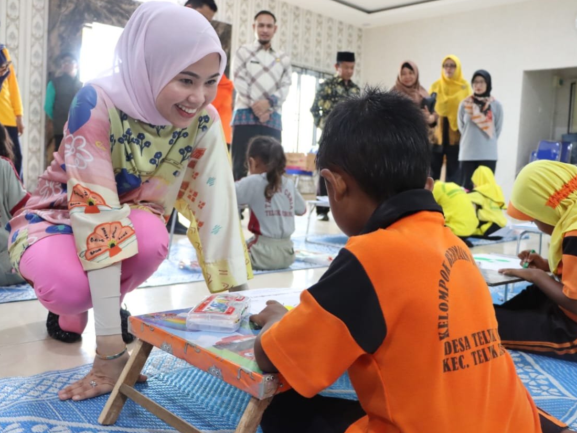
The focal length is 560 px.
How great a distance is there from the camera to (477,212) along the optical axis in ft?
15.0

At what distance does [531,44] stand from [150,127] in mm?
7626

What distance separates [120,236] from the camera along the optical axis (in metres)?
1.34

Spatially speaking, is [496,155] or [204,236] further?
[496,155]

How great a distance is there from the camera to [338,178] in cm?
91

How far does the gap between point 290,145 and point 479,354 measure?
319 inches

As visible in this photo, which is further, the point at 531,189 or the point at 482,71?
the point at 482,71

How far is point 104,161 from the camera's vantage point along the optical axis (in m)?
1.34

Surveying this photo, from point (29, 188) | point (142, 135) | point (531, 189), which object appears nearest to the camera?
point (142, 135)

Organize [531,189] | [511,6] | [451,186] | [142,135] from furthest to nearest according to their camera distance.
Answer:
[511,6]
[451,186]
[531,189]
[142,135]

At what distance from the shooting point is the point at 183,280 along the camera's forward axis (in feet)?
8.81

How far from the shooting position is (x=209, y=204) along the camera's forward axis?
5.14ft

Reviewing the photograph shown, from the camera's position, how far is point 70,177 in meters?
1.31

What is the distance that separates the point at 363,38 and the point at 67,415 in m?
9.44

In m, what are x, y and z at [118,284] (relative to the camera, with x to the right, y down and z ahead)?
(-0.41, 0.16, 1.35)

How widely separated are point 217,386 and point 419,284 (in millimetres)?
898

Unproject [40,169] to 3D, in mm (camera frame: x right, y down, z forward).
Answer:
(-2763, -520, 6187)

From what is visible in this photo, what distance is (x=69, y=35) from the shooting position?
19.7 feet

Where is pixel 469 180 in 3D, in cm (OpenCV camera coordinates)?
(172, -34, 532)

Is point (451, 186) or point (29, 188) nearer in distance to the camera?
point (451, 186)

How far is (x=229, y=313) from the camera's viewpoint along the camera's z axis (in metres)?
1.17

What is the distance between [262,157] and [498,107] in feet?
10.3

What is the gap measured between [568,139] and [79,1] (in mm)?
6914
